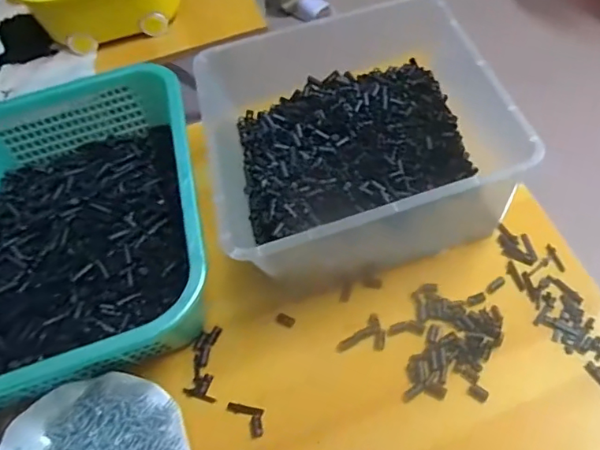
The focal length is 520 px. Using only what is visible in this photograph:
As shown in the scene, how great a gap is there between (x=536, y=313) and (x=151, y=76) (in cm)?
55.2

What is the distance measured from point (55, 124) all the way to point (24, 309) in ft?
0.886

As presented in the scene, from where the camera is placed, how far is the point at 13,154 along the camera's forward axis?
751 mm

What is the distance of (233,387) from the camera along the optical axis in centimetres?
53.8

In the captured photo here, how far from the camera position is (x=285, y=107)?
66.3cm

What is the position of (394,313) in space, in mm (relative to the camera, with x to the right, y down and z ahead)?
(102, 91, 536)

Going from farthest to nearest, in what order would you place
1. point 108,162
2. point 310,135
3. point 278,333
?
point 108,162 > point 310,135 > point 278,333

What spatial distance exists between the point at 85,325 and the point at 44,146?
0.314 metres

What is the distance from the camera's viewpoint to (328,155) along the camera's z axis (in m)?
0.602

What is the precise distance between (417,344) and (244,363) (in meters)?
0.174

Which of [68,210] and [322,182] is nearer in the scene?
[322,182]

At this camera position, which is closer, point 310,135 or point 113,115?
point 310,135

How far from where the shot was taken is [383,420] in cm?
48.4

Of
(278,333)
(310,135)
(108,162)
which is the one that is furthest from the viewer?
(108,162)

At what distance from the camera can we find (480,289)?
1.719ft

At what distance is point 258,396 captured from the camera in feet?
1.734

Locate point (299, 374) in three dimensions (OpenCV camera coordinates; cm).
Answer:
(0.5, 14.6, 52.8)

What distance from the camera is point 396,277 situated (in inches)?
21.99

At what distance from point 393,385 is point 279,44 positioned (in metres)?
0.419

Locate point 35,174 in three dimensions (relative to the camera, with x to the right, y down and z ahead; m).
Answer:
(-0.326, -0.067, 0.756)

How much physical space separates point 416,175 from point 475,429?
0.283 metres

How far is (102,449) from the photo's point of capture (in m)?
0.515

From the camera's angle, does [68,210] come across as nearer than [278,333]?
No
